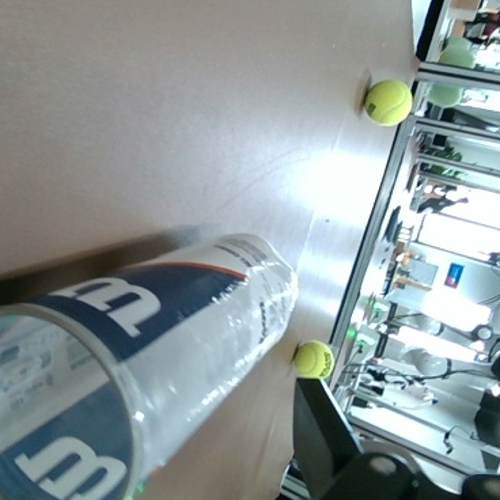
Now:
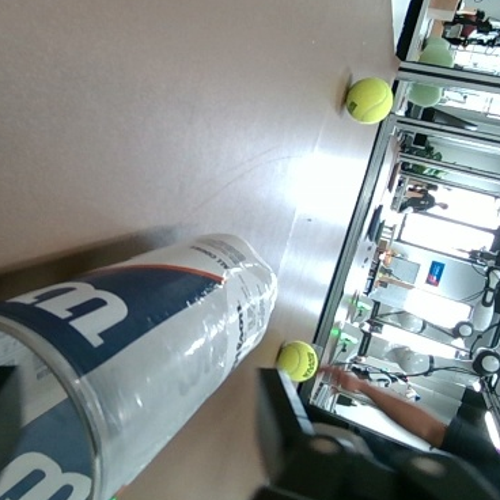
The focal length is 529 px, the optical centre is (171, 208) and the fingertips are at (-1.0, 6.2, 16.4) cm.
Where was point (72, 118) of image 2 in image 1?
[107, 124]
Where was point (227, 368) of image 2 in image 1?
[250, 362]
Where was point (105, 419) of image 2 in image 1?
[143, 403]
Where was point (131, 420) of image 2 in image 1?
[165, 406]
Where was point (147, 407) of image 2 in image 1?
[179, 395]
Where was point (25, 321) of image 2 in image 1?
[68, 312]
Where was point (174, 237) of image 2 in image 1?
[197, 236]
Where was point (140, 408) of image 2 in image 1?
[173, 394]
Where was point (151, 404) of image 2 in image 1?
[183, 391]
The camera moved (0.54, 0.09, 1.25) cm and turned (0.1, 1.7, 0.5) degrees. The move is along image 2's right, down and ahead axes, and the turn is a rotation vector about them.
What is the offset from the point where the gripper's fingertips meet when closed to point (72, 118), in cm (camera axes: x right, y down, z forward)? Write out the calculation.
In image 1: (107, 124)
Lens distortion: small
With the camera's turn undone = (107, 124) rotated by (-0.1, -1.7, -0.5) degrees = (90, 125)
Disparity in x = 90 - 72 = 18 px
Pixels from centre = 90 - 171 = -81 px
Depth = (focal length * move right - pixels from centre * move ahead) / disparity = (529 * 0.54 - (-81) * 1.25) / 18 = (285.66 - (-101.25)) / 18 = 386.91 / 18 = 21.5 cm
Right of the camera = (x - centre x) * depth / focal length = (72 - 171) * 21.5 / 529 = -4.0 cm
Down from the camera = (y - centre y) * depth / focal length = (118 - 208) * 21.5 / 529 = -3.7 cm
Offset = (right, down, depth) - fingertips = (-4.0, -3.7, 21.5) - (-1.0, 6.2, 16.4) = (-3.0, -9.9, 5.1) cm
Would closing now pinch that exact spot? no
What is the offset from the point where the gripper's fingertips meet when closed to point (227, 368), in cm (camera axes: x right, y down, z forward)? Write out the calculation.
In image 1: (250, 362)
Lens distortion: small
With the camera's turn undone = (250, 362) rotated by (-0.1, -1.7, -0.5) degrees = (235, 362)
Disparity in x = 235 - 227 = 8 px, too small to triangulate
Estimated depth ≈ 23.8 cm
Right of the camera = (x - centre x) * depth / focal length = (227 - 171) * 23.8 / 529 = 2.5 cm
Down from the camera = (y - centre y) * depth / focal length = (368 - 208) * 23.8 / 529 = 7.2 cm
Offset = (right, down, depth) - fingertips = (2.5, 7.2, 23.8) - (-1.0, 6.2, 16.4) = (3.5, 1.0, 7.4) cm
Would closing now pinch that exact spot? no
